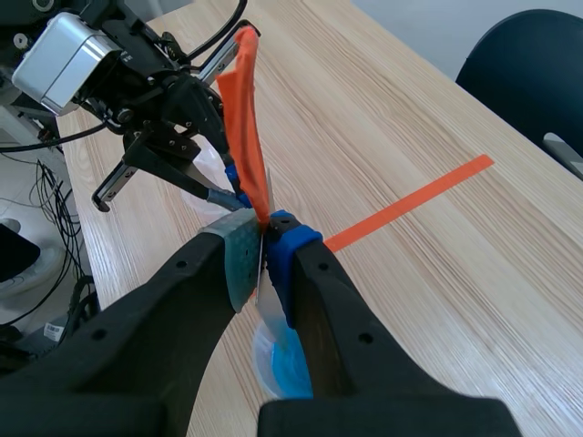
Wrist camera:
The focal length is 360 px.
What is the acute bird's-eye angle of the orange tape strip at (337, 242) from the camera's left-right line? roughly 27°
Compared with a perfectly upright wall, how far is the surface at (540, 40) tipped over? roughly 31°
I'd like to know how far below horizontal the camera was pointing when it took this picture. roughly 59°
